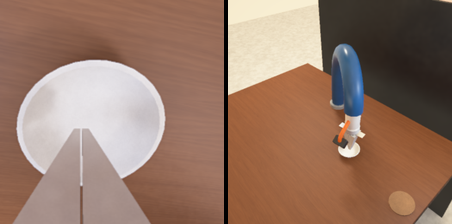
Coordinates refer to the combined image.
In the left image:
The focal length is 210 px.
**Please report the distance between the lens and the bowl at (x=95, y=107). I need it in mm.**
142 mm

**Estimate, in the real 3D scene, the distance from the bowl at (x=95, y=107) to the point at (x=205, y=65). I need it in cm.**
7.5 cm

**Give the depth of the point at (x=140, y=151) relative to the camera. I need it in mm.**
148 mm

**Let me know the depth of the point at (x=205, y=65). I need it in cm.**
14.9 cm

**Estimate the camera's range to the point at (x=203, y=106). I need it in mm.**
164 mm

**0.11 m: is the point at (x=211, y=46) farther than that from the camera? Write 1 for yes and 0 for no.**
1

